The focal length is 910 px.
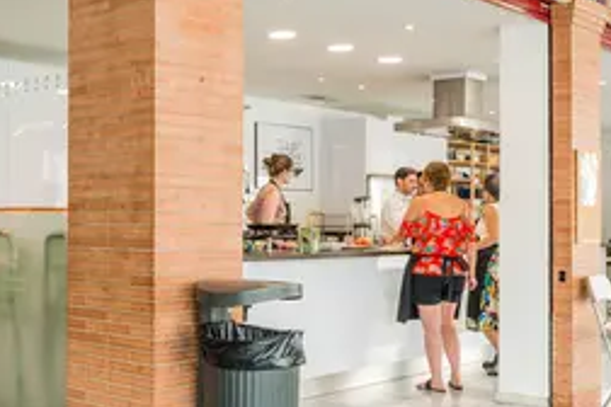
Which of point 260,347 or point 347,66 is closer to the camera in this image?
point 260,347

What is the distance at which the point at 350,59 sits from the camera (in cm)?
877

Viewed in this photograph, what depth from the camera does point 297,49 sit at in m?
8.23

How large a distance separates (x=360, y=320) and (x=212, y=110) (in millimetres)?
3428

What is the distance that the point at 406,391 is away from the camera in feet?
21.1

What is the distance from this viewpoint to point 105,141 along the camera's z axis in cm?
331

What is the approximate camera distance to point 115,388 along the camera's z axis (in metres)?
3.30

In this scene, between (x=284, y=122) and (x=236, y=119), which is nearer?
(x=236, y=119)

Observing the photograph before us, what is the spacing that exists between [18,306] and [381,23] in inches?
158

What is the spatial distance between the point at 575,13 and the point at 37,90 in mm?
3508

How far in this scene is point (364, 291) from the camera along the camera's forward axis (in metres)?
6.53

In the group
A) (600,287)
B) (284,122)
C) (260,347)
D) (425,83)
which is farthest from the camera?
(284,122)

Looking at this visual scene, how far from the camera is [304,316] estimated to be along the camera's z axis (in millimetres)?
5967

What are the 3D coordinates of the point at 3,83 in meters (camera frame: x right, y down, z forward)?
(-1.44, -0.57, 4.19)

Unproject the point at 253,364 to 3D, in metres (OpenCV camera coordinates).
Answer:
(-0.18, 0.55, 3.15)

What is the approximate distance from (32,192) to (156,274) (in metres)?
1.05

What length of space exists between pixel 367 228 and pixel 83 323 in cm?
908

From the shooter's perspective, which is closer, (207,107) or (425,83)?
(207,107)

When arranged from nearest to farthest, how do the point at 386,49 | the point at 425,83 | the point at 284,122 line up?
the point at 386,49, the point at 425,83, the point at 284,122

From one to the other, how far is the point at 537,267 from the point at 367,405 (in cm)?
139

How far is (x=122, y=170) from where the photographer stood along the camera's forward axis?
3252mm

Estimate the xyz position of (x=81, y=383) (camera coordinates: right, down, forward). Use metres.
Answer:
(-0.86, 0.69, 3.42)

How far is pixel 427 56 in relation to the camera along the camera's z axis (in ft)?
28.6
